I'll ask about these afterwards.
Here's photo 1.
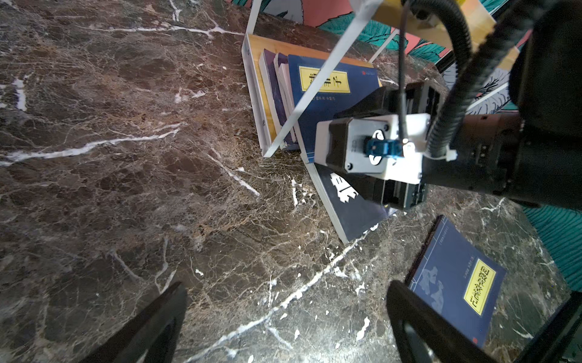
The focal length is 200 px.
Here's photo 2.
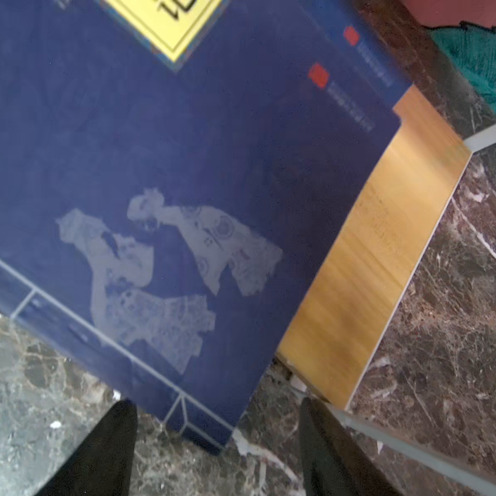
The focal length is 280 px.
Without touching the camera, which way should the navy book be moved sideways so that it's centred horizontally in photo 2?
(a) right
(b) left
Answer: a
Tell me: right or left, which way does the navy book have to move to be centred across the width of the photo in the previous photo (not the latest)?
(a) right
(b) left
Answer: b
